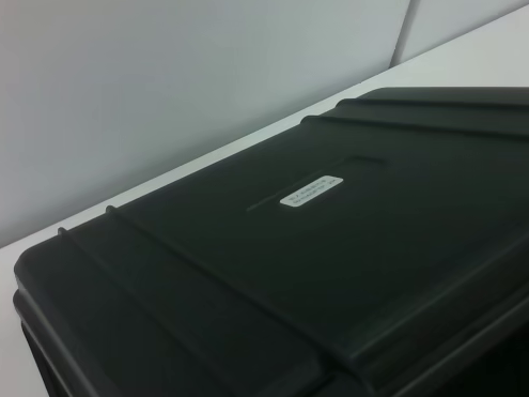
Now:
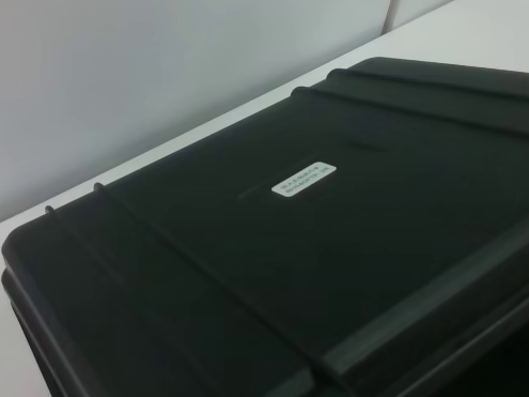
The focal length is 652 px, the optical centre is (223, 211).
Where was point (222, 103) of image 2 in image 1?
[232, 131]
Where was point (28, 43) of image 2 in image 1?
[45, 70]
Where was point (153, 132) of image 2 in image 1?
[163, 158]
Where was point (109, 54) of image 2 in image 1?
[123, 82]
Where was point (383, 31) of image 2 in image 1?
[391, 64]
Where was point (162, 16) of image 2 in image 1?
[176, 46]
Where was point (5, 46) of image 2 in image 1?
[23, 73]
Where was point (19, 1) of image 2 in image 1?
[38, 30]
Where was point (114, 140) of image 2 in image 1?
[125, 165]
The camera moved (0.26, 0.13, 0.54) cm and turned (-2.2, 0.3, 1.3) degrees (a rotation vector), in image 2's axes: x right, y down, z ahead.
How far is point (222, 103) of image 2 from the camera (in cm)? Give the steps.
In image 1: (232, 131)
Lens distortion: small
Without the rotation = (232, 131) rotated by (2.2, -0.3, -1.3) degrees = (227, 105)
Shift in x = 227 - 222 = 5 px, too small to triangulate
Estimated depth ≈ 53.3 cm
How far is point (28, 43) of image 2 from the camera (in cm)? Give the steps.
In image 1: (45, 70)
Lens distortion: small
Without the rotation = (45, 70) rotated by (2.2, -0.3, -1.3) degrees = (36, 48)
Shift in x = 36 - 28 = 8 px, too small to triangulate
Estimated depth ≈ 38.6 cm
